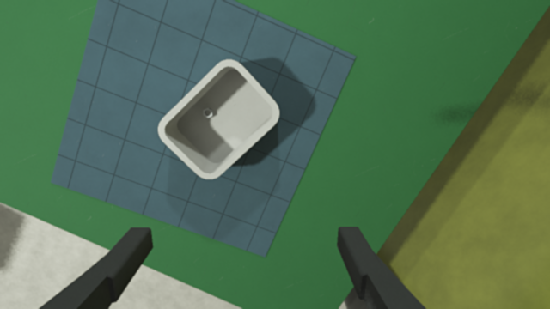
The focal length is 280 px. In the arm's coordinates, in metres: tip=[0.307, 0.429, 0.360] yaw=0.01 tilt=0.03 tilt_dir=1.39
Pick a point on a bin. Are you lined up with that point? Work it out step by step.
Bin: pixel (225, 123)
Where the gripper would land: (258, 137)
Error right in the picture ~ -0.049 m
Error up in the picture ~ 0.021 m
Picture right, in the arm's axes = (cos(yaw), sin(yaw)) = (cos(0.01), sin(0.01)) = (1.000, 0.010)
Picture up, in the arm's axes = (-sin(yaw), cos(yaw)) = (-0.010, 1.000)
Move = error right * picture right + error up * picture up = -0.049 * (1.000, 0.010) + 0.021 * (-0.010, 1.000) = (-0.049, 0.021) m
Target = tip + move = (0.307, 0.429) + (-0.049, 0.021) = (0.258, 0.450) m
Length of the move = sqrt((-0.049)**2 + 0.021**2) = 0.053 m
Lined up (within 0.02 m)? 0.053 >= 0.02, so no
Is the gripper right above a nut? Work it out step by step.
Nut: pixel (210, 110)
Where the gripper would land: (258, 137)
Error right in the picture ~ -0.070 m
Error up in the picture ~ 0.041 m
Picture right, in the arm's axes = (cos(yaw), sin(yaw)) = (cos(0.01), sin(0.01)) = (1.000, 0.010)
Picture up, in the arm's axes = (-sin(yaw), cos(yaw)) = (-0.010, 1.000)
Move = error right * picture right + error up * picture up = -0.070 * (1.000, 0.010) + 0.041 * (-0.010, 1.000) = (-0.070, 0.040) m
Target = tip + move = (0.307, 0.429) + (-0.070, 0.040) = (0.237, 0.469) m
Length of the move = sqrt((-0.070)**2 + 0.040**2) = 0.081 m
Lined up (within 0.02 m)? 0.081 >= 0.02, so no
